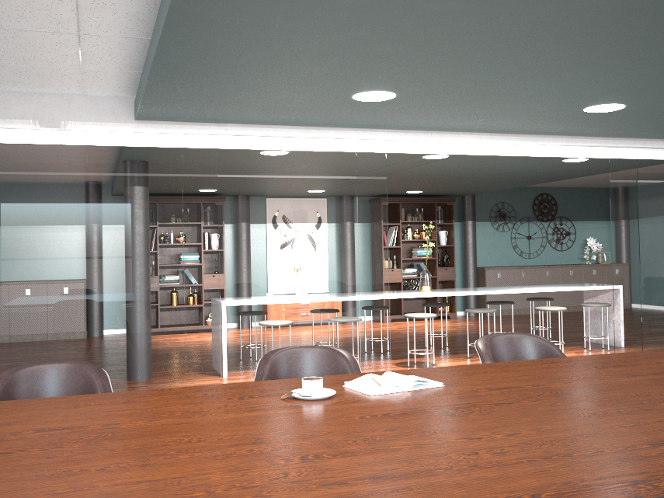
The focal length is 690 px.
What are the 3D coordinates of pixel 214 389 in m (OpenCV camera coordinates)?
(-0.39, 0.47, 2.28)

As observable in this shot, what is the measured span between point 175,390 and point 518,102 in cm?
286

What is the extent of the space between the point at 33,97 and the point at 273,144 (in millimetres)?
1588

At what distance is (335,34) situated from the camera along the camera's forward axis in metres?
2.77

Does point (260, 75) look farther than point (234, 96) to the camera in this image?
No

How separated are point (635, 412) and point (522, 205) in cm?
1086

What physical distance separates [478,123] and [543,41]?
1939mm

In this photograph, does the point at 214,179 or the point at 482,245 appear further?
the point at 482,245

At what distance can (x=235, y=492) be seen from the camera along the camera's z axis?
4.28 ft

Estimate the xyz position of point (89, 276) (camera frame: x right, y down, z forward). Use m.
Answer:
(-1.58, 0.18, 4.44)

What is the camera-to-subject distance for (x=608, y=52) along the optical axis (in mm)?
3155

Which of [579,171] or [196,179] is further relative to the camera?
[579,171]

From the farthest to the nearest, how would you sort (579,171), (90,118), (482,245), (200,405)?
(482,245)
(579,171)
(90,118)
(200,405)

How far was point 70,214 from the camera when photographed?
173 inches

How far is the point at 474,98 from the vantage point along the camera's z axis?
4.04 m

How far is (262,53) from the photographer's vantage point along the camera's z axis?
3013 millimetres

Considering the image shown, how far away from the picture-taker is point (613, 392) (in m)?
2.15

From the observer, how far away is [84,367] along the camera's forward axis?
2.55m

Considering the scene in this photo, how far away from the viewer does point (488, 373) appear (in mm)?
2508

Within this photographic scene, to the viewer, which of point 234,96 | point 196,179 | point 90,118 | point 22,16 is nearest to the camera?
point 22,16

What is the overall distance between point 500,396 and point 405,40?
1541 millimetres

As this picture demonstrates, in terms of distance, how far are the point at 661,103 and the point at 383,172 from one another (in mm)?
1878

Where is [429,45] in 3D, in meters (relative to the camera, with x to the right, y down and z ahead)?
(0.42, -0.87, 2.96)
